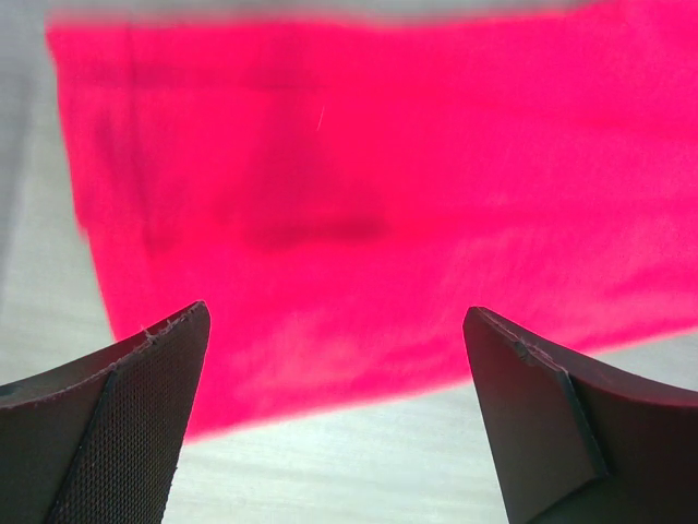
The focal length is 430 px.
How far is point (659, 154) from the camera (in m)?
0.214
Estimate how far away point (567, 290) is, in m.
0.231
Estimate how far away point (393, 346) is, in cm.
22.0
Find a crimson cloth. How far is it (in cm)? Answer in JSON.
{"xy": [345, 182], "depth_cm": 18.6}
